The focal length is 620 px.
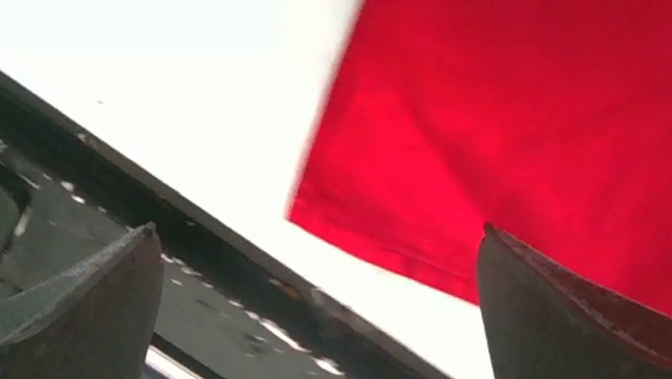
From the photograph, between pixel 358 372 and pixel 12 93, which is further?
pixel 358 372

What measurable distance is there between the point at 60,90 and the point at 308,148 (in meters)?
0.091

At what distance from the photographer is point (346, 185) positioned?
0.702 ft

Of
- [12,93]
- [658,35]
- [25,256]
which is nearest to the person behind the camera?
[658,35]

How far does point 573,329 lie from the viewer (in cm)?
9.4

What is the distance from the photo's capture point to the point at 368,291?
23.6 centimetres

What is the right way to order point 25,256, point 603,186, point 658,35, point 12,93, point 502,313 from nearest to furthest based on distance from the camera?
1. point 502,313
2. point 658,35
3. point 603,186
4. point 12,93
5. point 25,256

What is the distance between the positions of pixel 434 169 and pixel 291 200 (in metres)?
0.052

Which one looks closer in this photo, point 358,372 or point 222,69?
point 222,69

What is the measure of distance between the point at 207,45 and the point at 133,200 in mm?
75

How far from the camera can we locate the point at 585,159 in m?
0.197

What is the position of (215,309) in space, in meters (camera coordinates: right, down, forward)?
(-0.049, 0.049, 0.250)

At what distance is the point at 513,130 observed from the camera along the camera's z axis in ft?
0.645

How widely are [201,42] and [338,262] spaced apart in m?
0.093

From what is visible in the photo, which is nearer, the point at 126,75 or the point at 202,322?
the point at 126,75

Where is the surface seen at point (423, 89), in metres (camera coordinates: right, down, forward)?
(0.027, -0.032, 0.195)

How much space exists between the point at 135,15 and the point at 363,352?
0.512ft

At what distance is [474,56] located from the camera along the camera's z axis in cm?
18.7

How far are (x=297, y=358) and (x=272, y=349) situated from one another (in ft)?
0.035

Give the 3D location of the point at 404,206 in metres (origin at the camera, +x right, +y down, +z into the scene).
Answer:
(0.024, 0.006, 0.214)

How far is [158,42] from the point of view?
20.2 cm

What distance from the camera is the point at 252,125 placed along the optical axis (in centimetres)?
21.1

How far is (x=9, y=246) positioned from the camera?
0.248m
